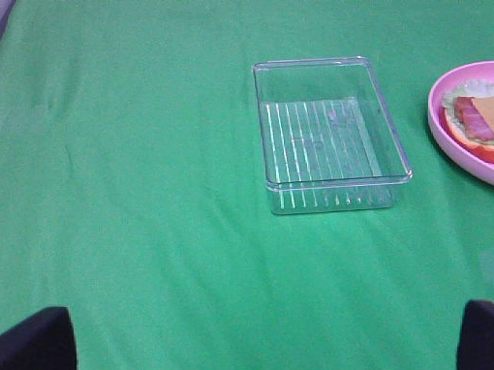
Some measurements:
Question: How far does the hand have to reach forward to get level with the round pink plate located at (481,171) in cm? No need to be exact.
Answer: 35

